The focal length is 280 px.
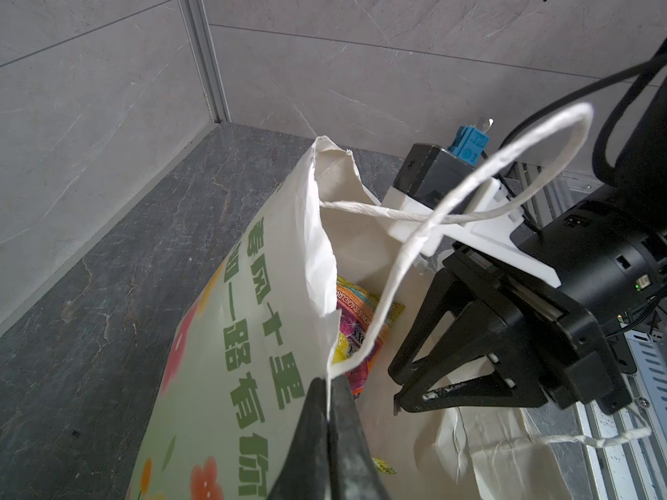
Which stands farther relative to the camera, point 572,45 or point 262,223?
point 572,45

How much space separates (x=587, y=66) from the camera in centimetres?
47.7

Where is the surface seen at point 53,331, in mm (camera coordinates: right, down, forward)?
(-365, 99, 365)

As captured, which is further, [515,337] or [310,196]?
[515,337]

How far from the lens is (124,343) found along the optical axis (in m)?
0.362

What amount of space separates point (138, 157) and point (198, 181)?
0.117 meters

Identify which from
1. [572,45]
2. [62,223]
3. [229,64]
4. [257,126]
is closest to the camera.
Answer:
[62,223]

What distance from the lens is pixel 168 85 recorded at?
0.556 m

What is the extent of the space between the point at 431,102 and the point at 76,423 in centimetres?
73.0

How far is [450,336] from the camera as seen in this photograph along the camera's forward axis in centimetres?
16.3

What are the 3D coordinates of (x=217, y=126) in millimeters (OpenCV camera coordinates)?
(-283, -282, 667)

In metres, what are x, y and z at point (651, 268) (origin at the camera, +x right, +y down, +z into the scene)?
(0.162, 0.008, 0.145)

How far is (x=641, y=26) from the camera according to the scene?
1.398 ft

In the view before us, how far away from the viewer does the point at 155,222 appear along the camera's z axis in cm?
48.0

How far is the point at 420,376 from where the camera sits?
17.1cm

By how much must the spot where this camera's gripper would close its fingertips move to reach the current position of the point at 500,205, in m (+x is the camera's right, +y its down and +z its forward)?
(0.086, -0.067, 0.044)

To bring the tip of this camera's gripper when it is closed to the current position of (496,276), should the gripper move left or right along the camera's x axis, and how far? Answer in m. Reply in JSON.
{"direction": "right", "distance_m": 0.095}

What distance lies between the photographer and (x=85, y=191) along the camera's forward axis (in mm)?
449

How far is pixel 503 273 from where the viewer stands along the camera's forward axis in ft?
0.532

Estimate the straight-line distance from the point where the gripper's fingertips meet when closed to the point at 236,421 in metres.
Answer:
0.044

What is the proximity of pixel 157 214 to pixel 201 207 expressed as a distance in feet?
0.239

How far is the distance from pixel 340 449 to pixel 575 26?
0.665 metres

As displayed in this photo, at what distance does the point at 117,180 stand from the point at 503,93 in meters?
0.743

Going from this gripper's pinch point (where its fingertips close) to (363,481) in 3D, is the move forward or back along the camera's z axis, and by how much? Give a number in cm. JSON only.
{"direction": "back", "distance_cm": 3.7}

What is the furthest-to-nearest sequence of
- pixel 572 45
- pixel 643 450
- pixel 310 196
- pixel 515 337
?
pixel 572 45 → pixel 643 450 → pixel 515 337 → pixel 310 196

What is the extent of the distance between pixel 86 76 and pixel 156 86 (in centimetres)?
13.5

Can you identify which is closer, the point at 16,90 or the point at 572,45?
the point at 16,90
